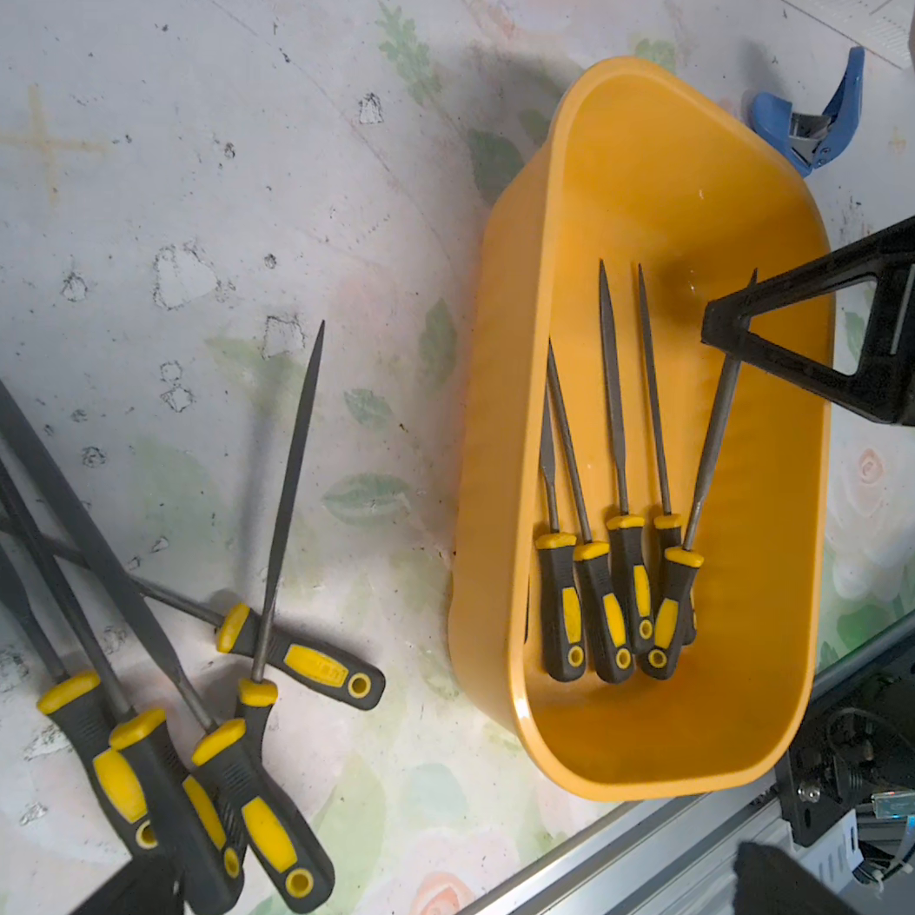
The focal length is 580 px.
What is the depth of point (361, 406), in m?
0.222
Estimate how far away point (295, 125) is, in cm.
21.0
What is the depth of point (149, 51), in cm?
18.8
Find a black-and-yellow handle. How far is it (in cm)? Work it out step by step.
Position in the image: (295, 861)
Edges: (211, 732), (319, 905)
Size in the image = √((319 - 211)² + (905 - 732)²) = 204 px
Real size ≈ 6.0 cm
Distance from the camera = focal length × real size / size in the image = 580 × 6.0 / 204 = 17.1 cm
